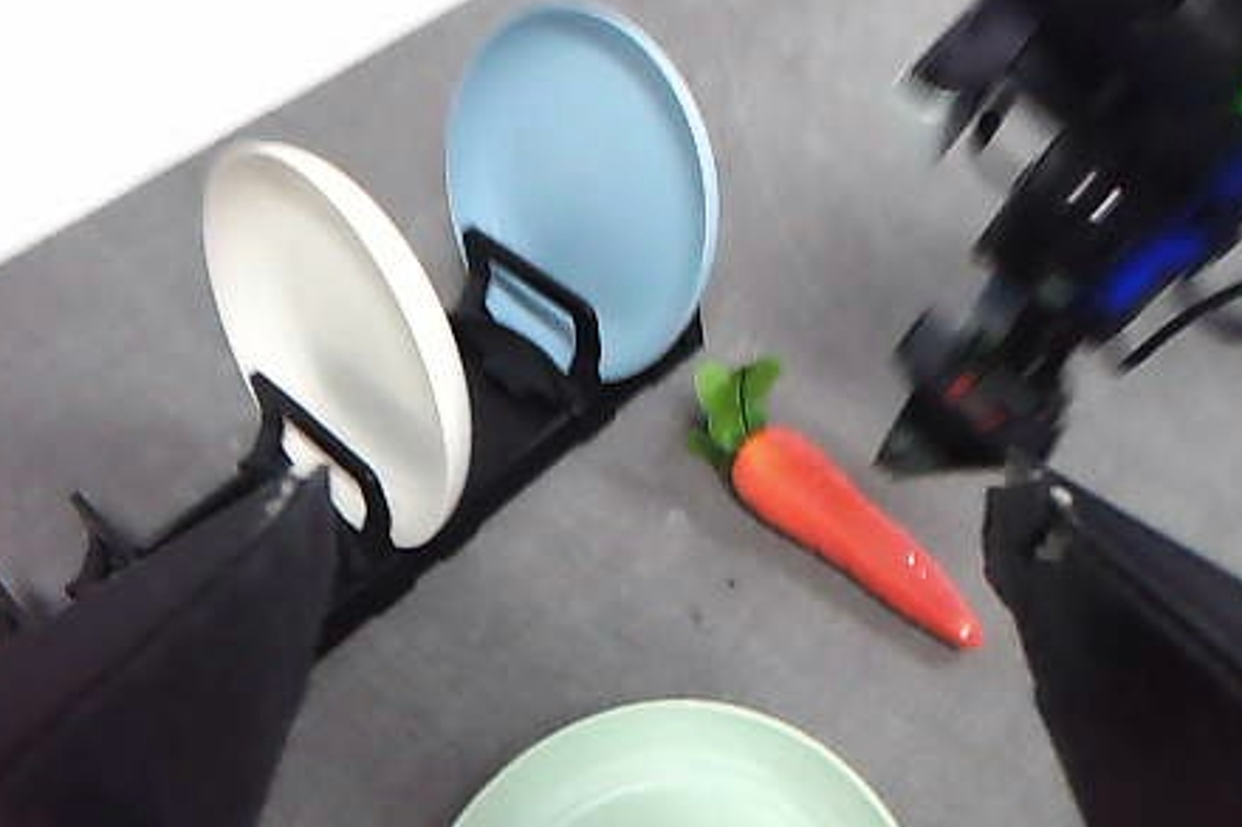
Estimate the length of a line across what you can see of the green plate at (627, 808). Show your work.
Actual size: about 17.1 cm
Edges: (464, 808), (884, 808)
Apparent size = 884 - 464 = 420 px
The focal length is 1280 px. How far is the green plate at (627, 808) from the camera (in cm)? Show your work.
Depth = focal length * actual size / apparent size = 1280 * 17.1 / 420 = 52.1 cm
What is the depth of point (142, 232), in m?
0.862
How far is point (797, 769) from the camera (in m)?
0.526
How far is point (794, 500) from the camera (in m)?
0.620
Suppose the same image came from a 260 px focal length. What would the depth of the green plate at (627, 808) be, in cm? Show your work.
Depth = focal length * actual size / apparent size = 260 * 17.1 / 420 = 10.6 cm
